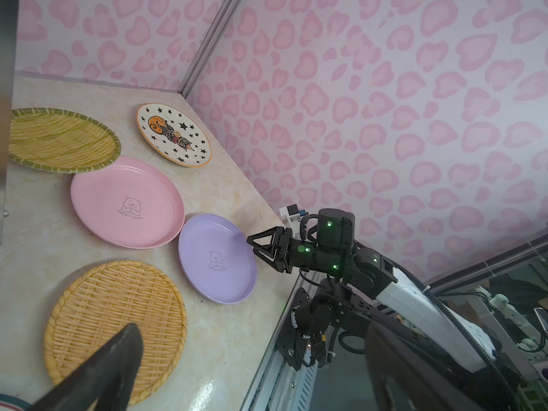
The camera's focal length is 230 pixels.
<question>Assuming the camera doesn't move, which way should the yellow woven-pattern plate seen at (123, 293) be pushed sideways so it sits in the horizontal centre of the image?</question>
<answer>right</answer>
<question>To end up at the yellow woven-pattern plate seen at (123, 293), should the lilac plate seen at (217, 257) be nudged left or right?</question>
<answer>left</answer>
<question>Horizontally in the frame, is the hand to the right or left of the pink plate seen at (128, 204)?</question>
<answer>right</answer>
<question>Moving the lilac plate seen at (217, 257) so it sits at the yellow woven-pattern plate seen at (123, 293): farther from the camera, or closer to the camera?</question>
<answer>closer</answer>
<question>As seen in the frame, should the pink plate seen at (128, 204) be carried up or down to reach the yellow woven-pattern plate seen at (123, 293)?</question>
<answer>down</answer>
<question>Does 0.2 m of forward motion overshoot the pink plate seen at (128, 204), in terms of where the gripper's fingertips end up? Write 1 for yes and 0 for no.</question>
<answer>0</answer>
